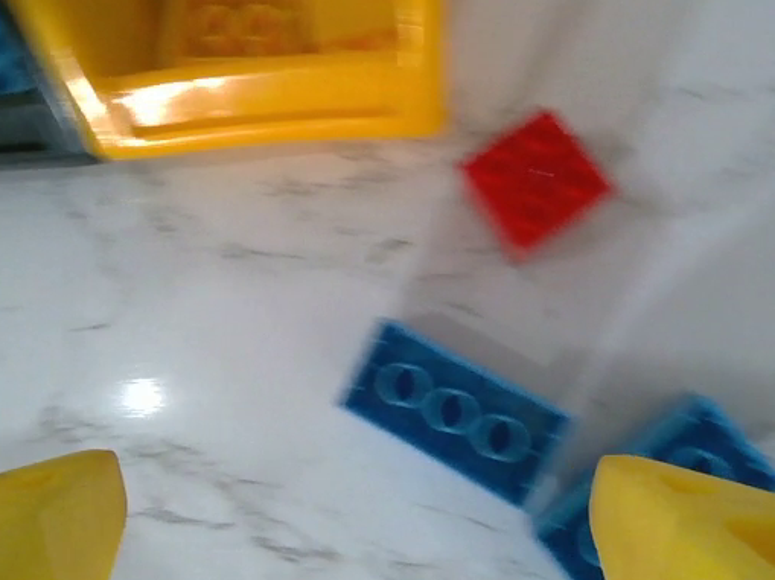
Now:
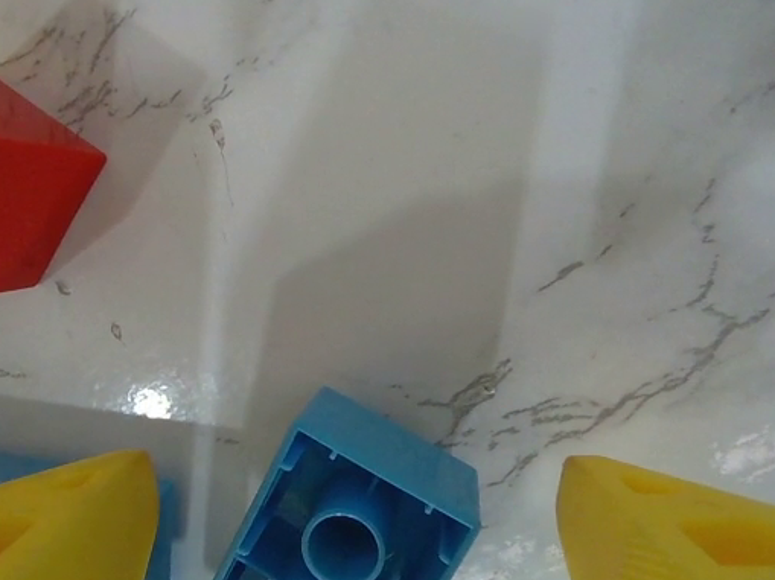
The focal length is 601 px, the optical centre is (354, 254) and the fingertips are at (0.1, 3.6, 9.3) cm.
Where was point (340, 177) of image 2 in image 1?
[728, 283]
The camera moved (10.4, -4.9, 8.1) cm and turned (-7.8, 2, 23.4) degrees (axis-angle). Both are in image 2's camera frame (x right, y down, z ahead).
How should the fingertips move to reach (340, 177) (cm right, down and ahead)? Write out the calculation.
Same point in image 1: (728, 283)
Lens distortion: small
Without the rotation = (728, 283) rotated by (7.8, -2, -23.4) degrees = (671, 57)
Disparity in x = 671 - 340 = 331 px
Pixels from centre = 671 - 354 = 317 px
Depth = (focal length * move right - pixels from centre * move ahead) / disparity = (601 * 10.4 - 317 * 8.1) / 331 = (6250.4 - 2567.7) / 331 = 3682.7 / 331 = 11.1 cm
Right of the camera = (x - centre x) * depth / focal length = (340 - 354) * 11.1 / 601 = -0.3 cm
Down from the camera = (y - centre y) * depth / focal length = (177 - 254) * 11.1 / 601 = -1.4 cm
From the fingertips = (right, down, depth) - fingertips = (-0.3, -1.4, 11.1) - (0.1, 3.6, 9.3) = (-0.4, -5.0, 1.8) cm
Between the fingers? no
